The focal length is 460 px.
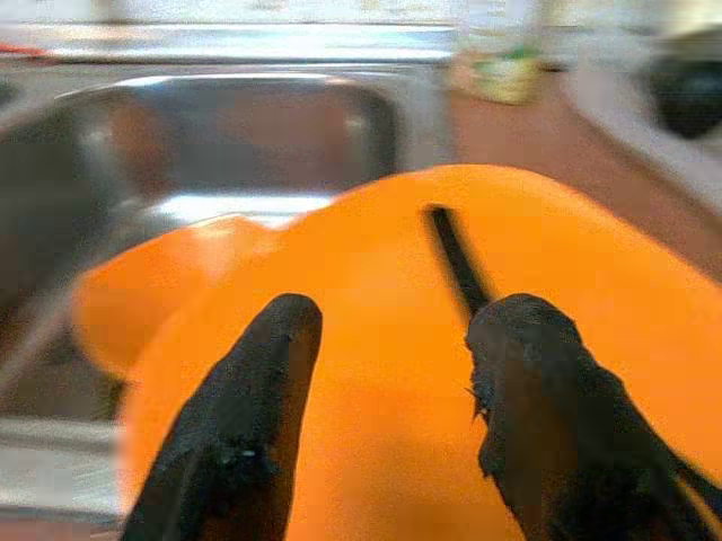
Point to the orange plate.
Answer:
(373, 373)

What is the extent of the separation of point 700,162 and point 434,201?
170mm

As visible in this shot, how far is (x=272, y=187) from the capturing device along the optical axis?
509mm

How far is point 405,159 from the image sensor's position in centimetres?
31.7

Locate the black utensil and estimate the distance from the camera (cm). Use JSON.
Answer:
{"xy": [458, 258], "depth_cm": 19.9}

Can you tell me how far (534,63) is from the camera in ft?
1.177

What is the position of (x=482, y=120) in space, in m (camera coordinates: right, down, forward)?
(0.099, -0.117, 0.365)

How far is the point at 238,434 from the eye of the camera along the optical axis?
0.198 ft

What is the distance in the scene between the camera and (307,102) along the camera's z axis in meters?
0.443

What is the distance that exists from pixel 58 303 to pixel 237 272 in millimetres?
321

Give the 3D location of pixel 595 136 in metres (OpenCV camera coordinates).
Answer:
(0.176, -0.096, 0.338)

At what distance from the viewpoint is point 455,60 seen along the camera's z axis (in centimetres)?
44.8

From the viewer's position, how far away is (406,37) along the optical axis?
1.529 ft

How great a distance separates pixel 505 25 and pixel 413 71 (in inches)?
4.11

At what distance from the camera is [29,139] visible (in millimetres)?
397

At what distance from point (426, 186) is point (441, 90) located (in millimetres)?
209

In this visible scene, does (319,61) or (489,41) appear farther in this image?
(319,61)

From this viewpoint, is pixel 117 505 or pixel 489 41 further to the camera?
pixel 489 41
